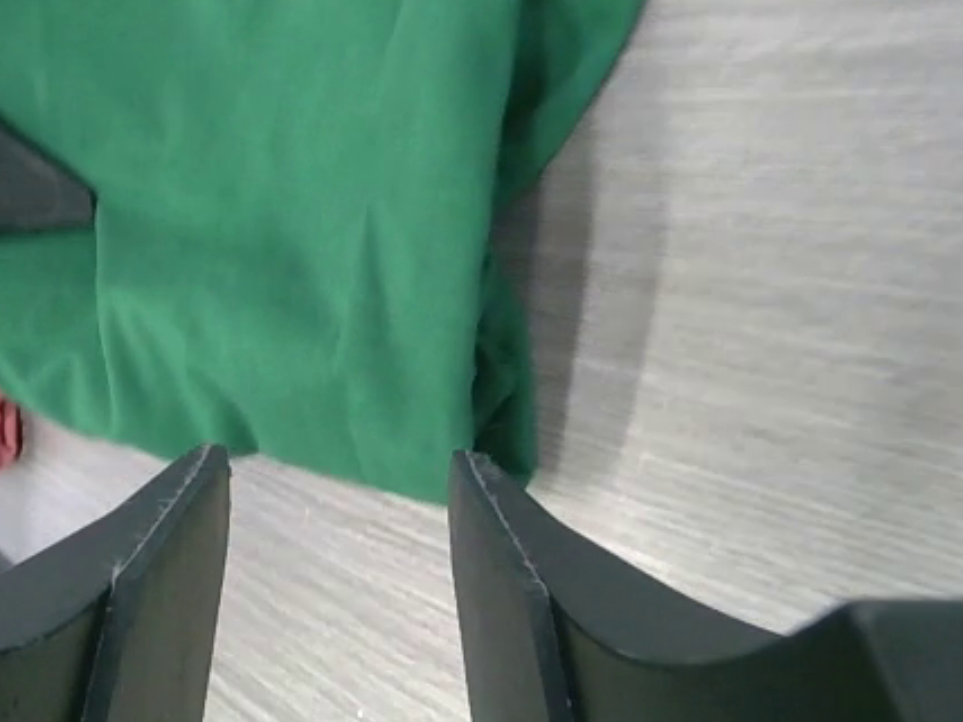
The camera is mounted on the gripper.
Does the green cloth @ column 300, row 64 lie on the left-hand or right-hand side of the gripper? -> left
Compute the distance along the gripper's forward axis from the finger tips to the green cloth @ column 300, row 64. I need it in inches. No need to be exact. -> 7 inches
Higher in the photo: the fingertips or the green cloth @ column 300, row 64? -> the green cloth @ column 300, row 64
